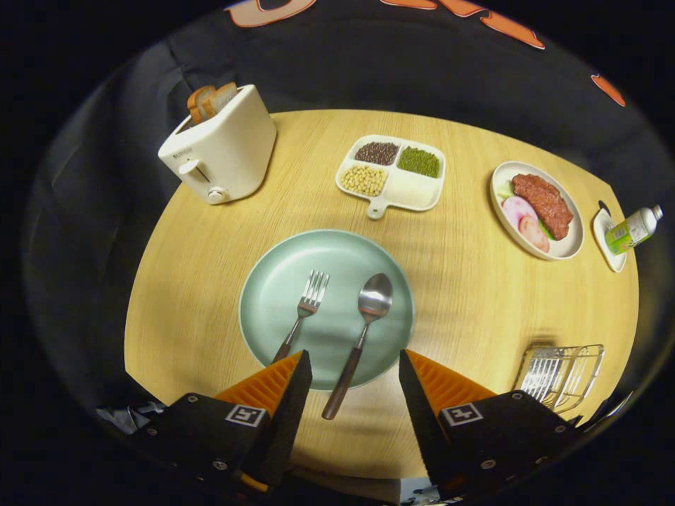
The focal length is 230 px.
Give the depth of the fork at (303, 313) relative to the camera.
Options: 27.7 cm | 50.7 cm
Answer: 27.7 cm
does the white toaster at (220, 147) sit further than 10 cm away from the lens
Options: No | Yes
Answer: Yes
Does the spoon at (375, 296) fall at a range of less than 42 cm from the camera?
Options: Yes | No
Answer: Yes
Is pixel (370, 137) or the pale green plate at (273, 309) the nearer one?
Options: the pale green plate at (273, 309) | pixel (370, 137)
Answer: the pale green plate at (273, 309)
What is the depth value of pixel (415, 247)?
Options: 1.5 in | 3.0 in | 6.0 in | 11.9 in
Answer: 11.9 in
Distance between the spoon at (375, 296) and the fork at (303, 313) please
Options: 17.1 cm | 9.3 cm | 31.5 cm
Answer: 9.3 cm
